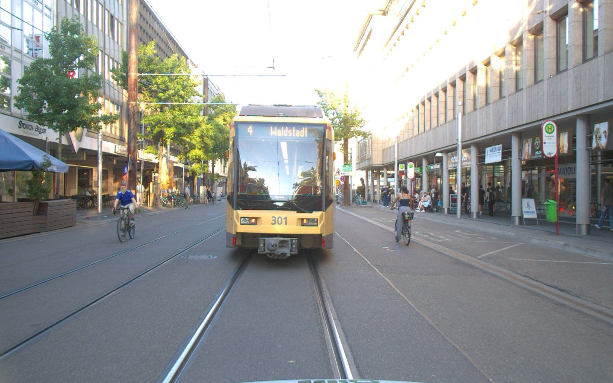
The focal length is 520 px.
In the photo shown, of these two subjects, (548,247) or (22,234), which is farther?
(22,234)

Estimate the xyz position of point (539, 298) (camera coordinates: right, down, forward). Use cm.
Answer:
(352, 162, 797)

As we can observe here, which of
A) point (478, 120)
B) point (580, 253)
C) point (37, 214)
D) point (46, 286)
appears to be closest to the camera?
point (46, 286)

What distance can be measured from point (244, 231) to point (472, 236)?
1085 cm

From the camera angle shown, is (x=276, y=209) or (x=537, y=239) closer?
(x=276, y=209)

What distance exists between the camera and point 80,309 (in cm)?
684

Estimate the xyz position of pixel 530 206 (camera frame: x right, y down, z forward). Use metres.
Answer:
(9.55, 0.78, 22.51)

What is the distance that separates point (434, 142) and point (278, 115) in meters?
24.2

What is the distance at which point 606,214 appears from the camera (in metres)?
19.4

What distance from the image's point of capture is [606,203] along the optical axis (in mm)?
19324

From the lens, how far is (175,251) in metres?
12.9

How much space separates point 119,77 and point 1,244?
23.5m

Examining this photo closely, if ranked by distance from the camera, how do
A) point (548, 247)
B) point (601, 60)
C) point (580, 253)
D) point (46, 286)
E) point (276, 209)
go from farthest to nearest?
point (601, 60)
point (548, 247)
point (580, 253)
point (276, 209)
point (46, 286)

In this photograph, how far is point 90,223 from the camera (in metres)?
21.7

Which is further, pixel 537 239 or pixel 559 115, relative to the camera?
pixel 559 115

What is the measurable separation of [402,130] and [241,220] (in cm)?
3600

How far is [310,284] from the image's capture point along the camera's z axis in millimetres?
8459

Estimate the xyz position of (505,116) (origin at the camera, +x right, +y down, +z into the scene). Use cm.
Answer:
(848, -299, 2248)

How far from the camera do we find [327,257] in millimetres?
11767

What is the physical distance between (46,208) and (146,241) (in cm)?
454

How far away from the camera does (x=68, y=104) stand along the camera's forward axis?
808 inches

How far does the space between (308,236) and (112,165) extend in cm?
3146

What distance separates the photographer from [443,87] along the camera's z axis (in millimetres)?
31945
